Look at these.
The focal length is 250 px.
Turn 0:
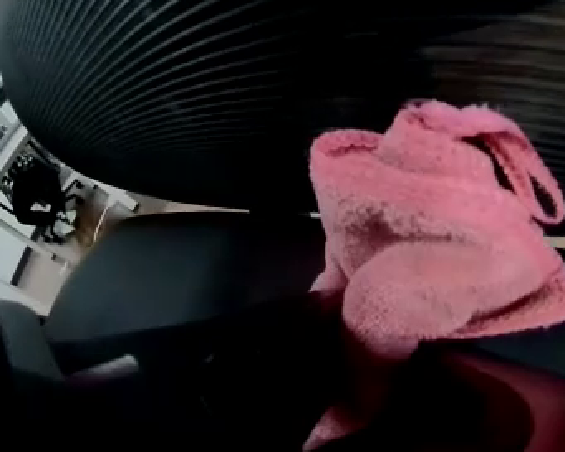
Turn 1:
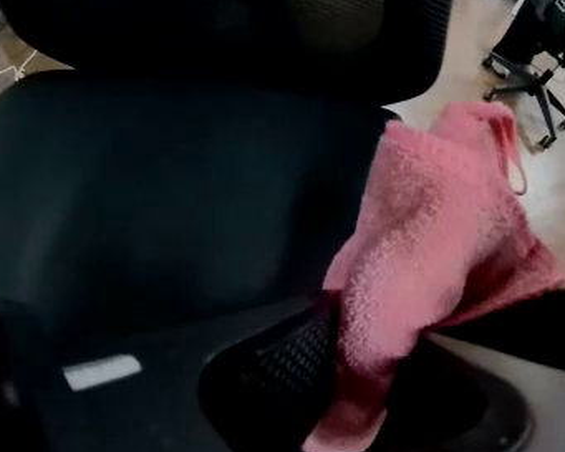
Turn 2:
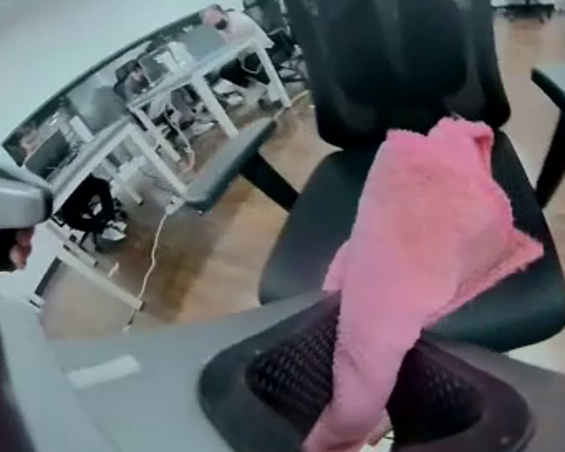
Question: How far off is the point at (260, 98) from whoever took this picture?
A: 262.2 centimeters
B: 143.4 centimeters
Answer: A: 262.2 centimeters

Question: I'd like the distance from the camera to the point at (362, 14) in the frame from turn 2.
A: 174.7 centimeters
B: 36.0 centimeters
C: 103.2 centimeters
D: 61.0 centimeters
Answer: B: 36.0 centimeters

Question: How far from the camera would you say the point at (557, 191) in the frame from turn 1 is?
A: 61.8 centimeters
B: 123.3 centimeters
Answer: A: 61.8 centimeters

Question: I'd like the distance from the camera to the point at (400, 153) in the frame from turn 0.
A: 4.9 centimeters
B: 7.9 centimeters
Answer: B: 7.9 centimeters

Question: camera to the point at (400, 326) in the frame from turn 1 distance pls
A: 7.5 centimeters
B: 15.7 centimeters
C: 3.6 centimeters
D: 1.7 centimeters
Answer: A: 7.5 centimeters

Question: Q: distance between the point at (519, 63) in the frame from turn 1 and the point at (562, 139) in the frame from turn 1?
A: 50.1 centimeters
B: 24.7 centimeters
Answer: A: 50.1 centimeters

